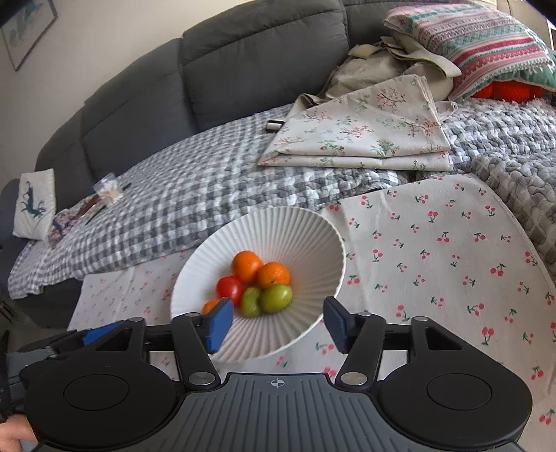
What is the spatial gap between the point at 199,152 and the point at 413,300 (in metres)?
0.611

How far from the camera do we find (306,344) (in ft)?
0.805

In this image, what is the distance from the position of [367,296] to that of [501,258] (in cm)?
15.6

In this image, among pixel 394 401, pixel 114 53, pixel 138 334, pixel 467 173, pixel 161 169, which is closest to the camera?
pixel 394 401

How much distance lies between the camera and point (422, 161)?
318mm

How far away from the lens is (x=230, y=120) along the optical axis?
2.555ft

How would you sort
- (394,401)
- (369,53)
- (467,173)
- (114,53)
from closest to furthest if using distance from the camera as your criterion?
1. (394,401)
2. (467,173)
3. (369,53)
4. (114,53)

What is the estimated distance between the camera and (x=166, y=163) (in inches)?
27.45

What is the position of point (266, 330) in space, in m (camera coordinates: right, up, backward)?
(-0.012, -0.090, -0.247)

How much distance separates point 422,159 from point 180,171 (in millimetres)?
501

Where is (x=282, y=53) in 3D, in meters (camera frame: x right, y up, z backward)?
(0.011, 0.568, -0.637)

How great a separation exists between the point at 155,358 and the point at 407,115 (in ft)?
1.795

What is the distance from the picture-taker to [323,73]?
0.642 metres

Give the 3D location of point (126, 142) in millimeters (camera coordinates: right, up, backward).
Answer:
(-612, 395, -858)

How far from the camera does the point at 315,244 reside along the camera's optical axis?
0.298 metres

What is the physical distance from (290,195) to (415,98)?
0.974ft

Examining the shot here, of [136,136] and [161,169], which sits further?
[136,136]

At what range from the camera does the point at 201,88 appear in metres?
0.753

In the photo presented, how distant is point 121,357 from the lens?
59mm

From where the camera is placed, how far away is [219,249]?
0.358 meters

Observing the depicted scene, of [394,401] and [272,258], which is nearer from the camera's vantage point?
[394,401]

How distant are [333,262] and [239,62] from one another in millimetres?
747

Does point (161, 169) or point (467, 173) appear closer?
point (467, 173)
